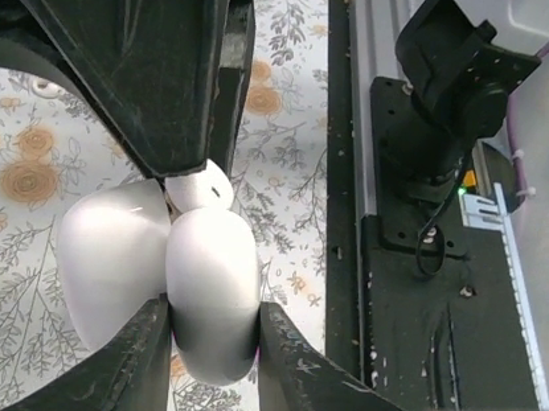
Of the surface at (138, 344) and the surface at (46, 9), the lower depth value goes to the surface at (138, 344).
Given the surface at (340, 153) and the surface at (499, 7), the farther one from the lens is the surface at (340, 153).
The extra depth of the surface at (324, 319) over the surface at (188, 81) is 27.3 cm.
